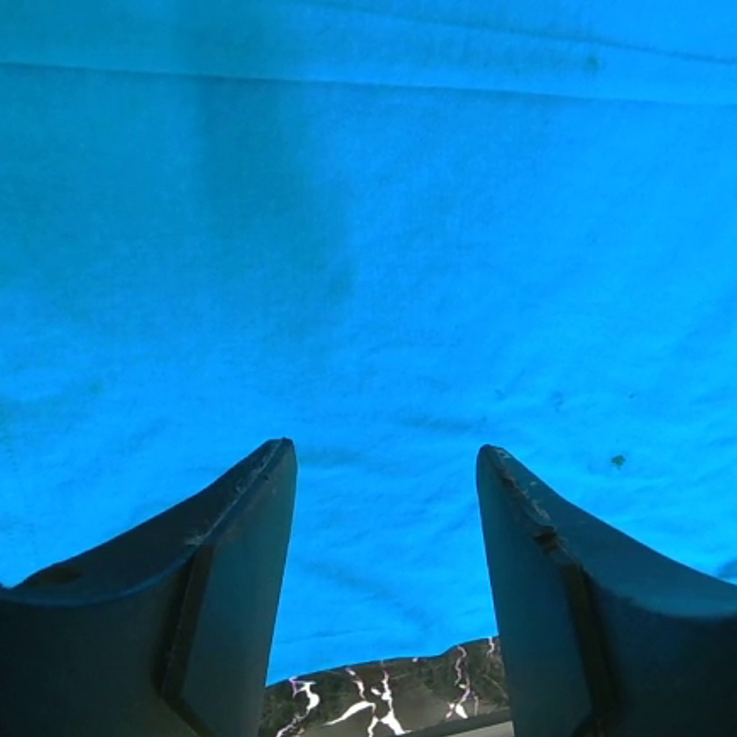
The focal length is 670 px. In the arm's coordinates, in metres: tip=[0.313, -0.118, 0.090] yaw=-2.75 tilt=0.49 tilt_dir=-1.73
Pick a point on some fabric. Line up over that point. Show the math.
Fabric: pixel (400, 213)
Spot straight below the gripper: (324, 329)
Error right in the image ≈ 0.024 m
Error up in the image ≈ 0.038 m
Image right, in the arm's axes = (cos(yaw), sin(yaw)) = (cos(-2.75), sin(-2.75)) = (-0.924, -0.382)
Image up, in the arm's axes = (-sin(yaw), cos(yaw)) = (0.382, -0.924)
Move = error right · image right + error up · image up = 0.024 · (-0.924, -0.382) + 0.038 · (0.382, -0.924) = (-0.008, -0.044) m
Target = tip + move = (0.313, -0.118) + (-0.008, -0.044) = (0.305, -0.162) m
Distance to move = √((-0.008)² + (-0.044)²) = 0.045 m
Lined up already (within 0.02 m)? 0.045 ≥ 0.02, so no
